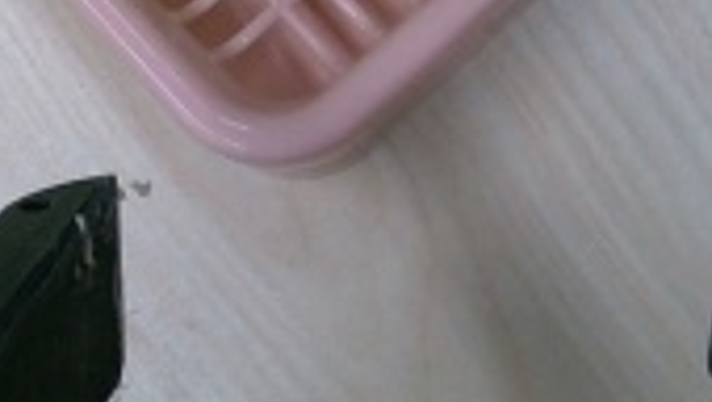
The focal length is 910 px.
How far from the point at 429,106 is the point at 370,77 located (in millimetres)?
34

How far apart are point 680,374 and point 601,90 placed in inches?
2.17

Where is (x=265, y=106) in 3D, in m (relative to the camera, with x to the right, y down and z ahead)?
(-0.015, -0.016, 0.149)

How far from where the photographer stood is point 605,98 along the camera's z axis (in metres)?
0.172

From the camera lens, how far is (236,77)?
0.520ft

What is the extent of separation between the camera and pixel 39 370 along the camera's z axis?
0.250ft

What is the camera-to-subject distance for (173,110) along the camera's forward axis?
14.6 centimetres

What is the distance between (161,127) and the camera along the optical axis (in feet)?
0.585

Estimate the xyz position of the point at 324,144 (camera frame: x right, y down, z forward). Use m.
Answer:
(-0.005, -0.009, 0.144)

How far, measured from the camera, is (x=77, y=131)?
0.180 meters

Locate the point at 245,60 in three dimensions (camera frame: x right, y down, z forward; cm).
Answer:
(-2.0, -2.5, 16.0)

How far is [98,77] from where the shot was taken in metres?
0.179

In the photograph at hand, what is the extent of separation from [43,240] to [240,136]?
0.065 meters

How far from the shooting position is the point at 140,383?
0.589 ft

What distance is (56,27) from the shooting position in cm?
17.9
